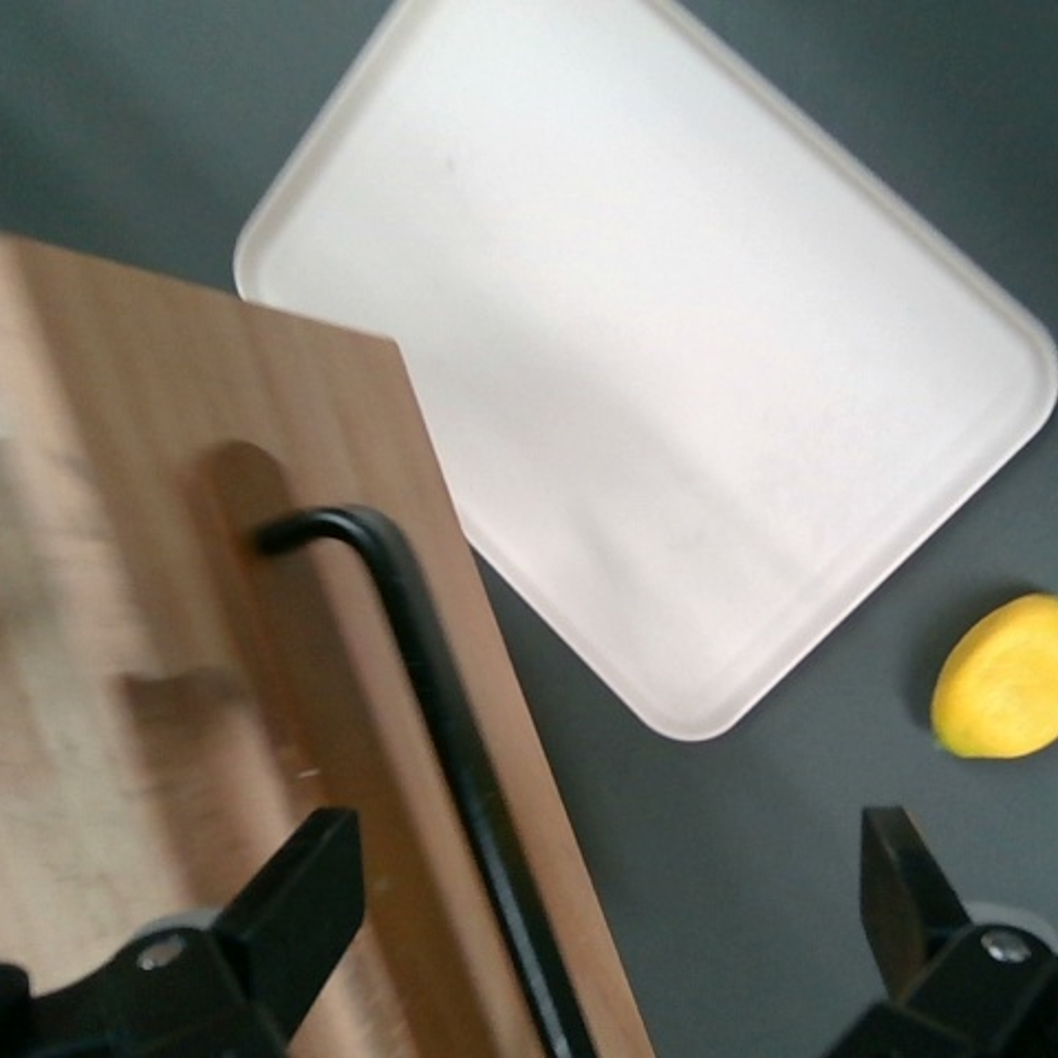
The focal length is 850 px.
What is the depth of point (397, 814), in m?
0.20
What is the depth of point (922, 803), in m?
0.43
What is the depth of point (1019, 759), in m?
0.41
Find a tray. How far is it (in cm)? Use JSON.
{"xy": [713, 375], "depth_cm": 42.7}
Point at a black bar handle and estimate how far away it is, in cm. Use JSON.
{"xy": [378, 541], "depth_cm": 18.5}
